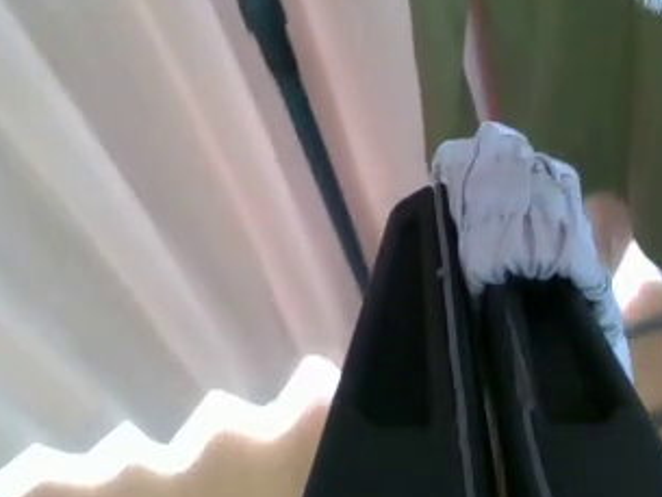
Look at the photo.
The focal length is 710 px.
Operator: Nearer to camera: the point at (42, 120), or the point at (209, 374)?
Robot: The point at (42, 120).
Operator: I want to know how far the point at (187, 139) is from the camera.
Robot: 88.7 centimeters.
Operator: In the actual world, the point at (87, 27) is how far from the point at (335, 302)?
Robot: 55.6 centimeters.
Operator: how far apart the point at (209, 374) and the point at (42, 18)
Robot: 69.0 centimeters.
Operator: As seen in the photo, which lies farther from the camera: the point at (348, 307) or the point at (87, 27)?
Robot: The point at (348, 307).
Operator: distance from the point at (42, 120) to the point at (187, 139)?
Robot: 16.4 centimeters.
